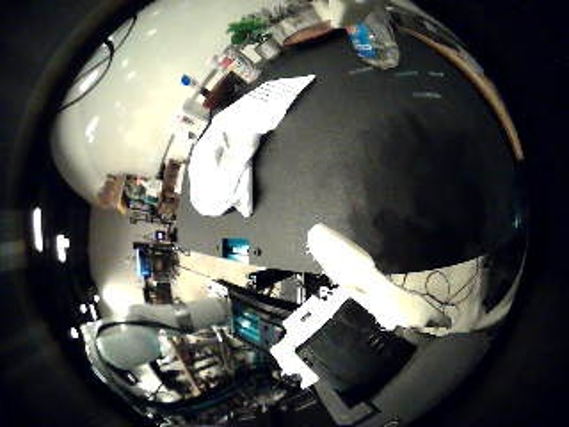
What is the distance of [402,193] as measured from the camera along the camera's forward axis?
108 mm

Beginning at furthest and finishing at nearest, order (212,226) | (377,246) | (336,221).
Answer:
(212,226) → (336,221) → (377,246)

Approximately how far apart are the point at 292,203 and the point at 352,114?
0.156 metres

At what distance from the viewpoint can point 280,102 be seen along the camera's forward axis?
21.8cm

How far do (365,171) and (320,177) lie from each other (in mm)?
55

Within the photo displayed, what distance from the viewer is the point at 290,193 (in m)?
0.191

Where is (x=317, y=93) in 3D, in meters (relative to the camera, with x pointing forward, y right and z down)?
(0.193, 0.064, -0.216)

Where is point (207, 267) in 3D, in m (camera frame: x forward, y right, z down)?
(1.928, -1.228, 0.928)

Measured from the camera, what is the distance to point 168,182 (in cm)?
107.9

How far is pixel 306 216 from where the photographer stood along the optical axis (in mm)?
170

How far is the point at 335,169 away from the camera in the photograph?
0.157 metres

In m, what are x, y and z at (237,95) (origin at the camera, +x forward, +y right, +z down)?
(0.432, -0.187, -0.482)

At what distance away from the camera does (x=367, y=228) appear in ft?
0.413

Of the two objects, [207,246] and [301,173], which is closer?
[301,173]

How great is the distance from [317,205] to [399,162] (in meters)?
0.109

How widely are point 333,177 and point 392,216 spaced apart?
8.1 cm

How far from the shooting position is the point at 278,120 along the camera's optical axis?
232 millimetres

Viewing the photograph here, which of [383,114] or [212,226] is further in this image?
[212,226]

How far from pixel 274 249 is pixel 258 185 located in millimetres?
114

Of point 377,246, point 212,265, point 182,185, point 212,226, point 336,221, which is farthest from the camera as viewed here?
point 212,265

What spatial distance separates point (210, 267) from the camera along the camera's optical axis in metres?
1.856

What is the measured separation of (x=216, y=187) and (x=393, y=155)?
317 mm

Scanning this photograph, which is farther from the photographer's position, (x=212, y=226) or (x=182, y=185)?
(x=182, y=185)
